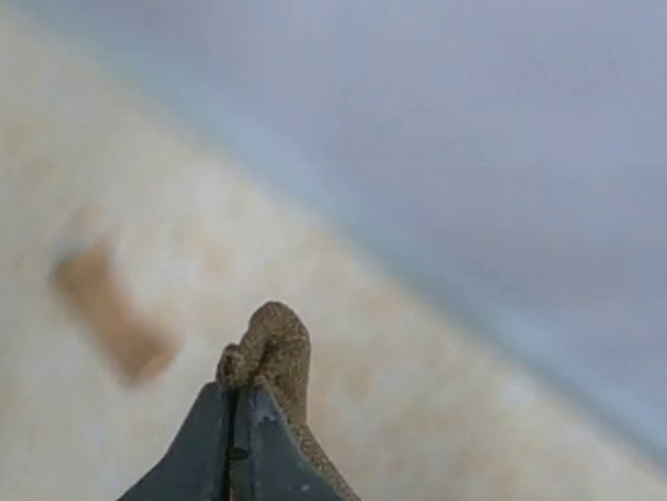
[INFO] closest to lens, point (292, 452) or point (173, 120): point (292, 452)
[INFO] deeper object, point (536, 118) vs point (657, 384): point (657, 384)
[INFO] range point (536, 118) to point (173, 120): 212 mm
[INFO] distance from camera to point (7, 300): 449 mm
[INFO] point (657, 384) distance from point (218, 212): 363 mm
[INFO] point (218, 212) distance from viewpoint: 543 mm
[INFO] direct distance point (304, 159)–point (292, 452): 471 mm
